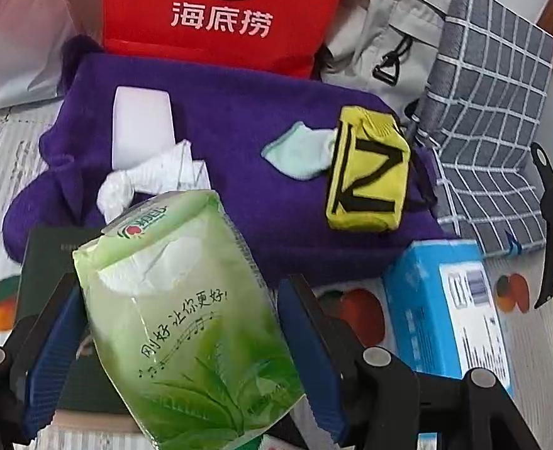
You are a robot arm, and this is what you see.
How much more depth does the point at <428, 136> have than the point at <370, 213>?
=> 0.077 m
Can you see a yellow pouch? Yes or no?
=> yes
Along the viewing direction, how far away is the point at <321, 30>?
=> 0.355 m
